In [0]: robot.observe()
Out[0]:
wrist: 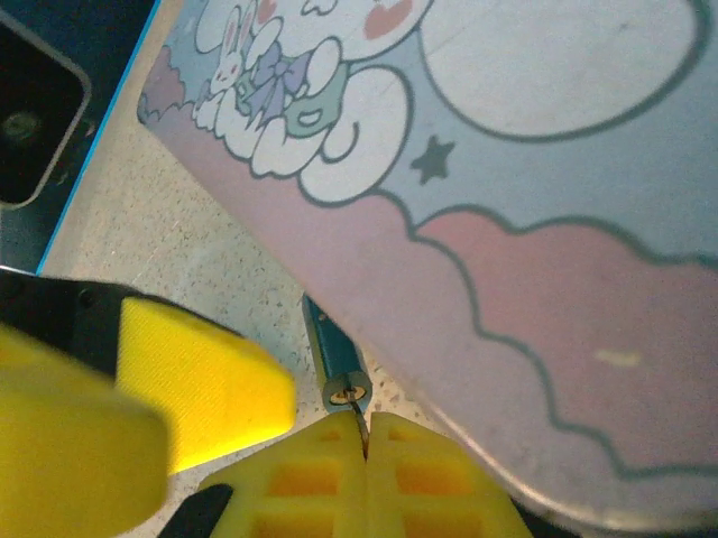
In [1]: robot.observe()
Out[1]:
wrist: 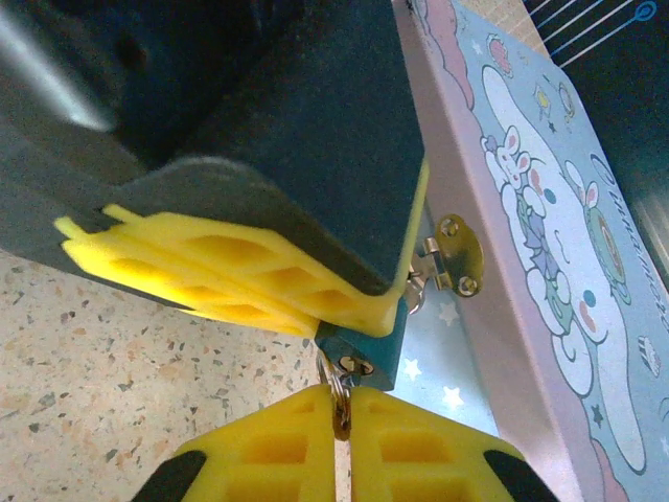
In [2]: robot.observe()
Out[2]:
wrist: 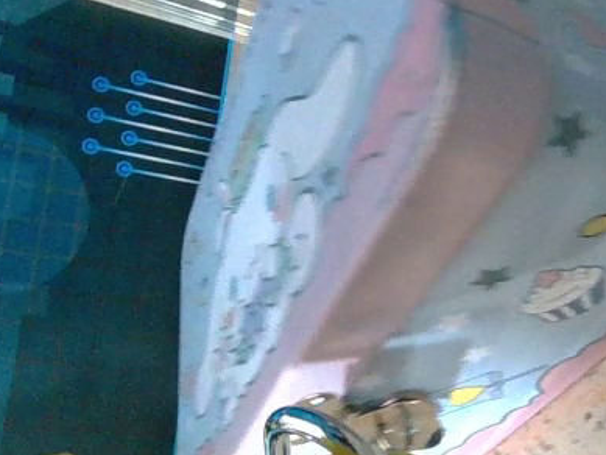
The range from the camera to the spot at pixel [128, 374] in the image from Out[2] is 71.0 cm.
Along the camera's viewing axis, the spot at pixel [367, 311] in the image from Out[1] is 6.8 cm out.
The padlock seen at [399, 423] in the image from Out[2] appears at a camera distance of 12.9 cm.
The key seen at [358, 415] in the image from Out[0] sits 8.8 cm from the camera.
